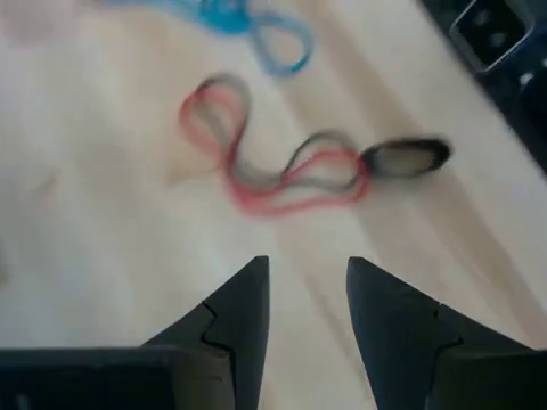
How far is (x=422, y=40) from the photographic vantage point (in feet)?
0.900

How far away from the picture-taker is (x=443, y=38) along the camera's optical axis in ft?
0.913

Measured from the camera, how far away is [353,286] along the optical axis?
0.097 metres

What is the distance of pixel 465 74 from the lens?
0.270 metres

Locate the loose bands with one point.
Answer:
(269, 185)

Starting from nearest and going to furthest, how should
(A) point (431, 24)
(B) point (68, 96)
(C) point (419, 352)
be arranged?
1. (C) point (419, 352)
2. (B) point (68, 96)
3. (A) point (431, 24)

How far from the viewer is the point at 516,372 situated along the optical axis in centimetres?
4.2

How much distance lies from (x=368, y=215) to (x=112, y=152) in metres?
0.155

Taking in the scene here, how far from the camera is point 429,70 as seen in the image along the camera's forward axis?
10.50 inches

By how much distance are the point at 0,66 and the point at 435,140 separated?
264 mm

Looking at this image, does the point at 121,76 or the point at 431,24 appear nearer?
the point at 121,76

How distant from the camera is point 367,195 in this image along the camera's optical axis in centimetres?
22.8

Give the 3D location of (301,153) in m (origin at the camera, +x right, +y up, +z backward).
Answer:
(0.017, 0.032, -0.229)

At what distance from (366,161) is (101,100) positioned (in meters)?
0.164

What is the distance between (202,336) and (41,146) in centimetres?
19.5

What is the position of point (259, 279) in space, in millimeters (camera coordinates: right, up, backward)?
(-3, -18, -88)

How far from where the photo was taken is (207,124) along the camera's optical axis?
8.89 inches
